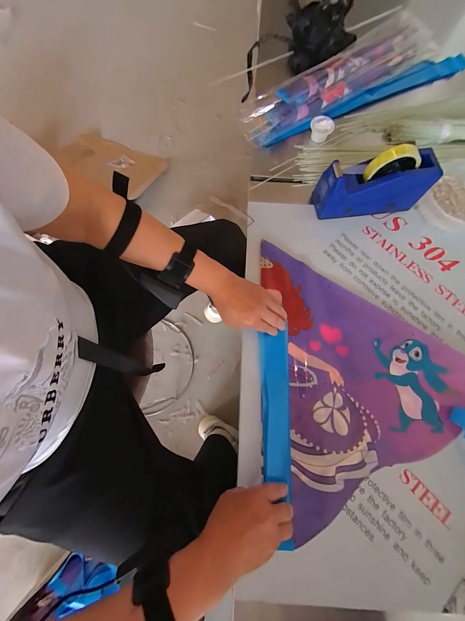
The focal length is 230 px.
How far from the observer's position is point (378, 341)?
42.1 centimetres

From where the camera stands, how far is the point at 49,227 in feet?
0.844

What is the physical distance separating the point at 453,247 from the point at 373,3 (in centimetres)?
108.6

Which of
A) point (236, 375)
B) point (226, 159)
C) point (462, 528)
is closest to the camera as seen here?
point (462, 528)

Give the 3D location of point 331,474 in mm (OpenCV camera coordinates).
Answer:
(159, 263, 372)

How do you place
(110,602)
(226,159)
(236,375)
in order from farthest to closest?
1. (226,159)
2. (236,375)
3. (110,602)

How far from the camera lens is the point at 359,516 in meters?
0.357

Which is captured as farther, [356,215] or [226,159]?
[226,159]

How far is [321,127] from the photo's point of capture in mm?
527

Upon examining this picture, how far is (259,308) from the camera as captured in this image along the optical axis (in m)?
0.376

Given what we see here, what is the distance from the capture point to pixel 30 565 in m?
0.667

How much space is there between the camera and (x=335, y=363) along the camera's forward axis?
1.359 feet

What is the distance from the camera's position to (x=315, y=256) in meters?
0.474

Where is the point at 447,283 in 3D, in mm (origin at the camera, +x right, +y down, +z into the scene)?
(428, -54, 461)

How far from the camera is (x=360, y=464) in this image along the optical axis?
0.376 m

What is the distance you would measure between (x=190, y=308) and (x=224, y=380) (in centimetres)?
29.7

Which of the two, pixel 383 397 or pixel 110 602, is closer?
pixel 110 602

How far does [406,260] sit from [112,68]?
1181 millimetres

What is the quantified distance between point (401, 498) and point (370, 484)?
50 millimetres

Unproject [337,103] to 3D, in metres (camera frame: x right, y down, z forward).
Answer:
(0.251, -0.494, 0.552)

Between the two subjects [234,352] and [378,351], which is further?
[234,352]

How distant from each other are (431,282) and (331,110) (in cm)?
45.8

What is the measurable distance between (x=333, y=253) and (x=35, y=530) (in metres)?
0.628
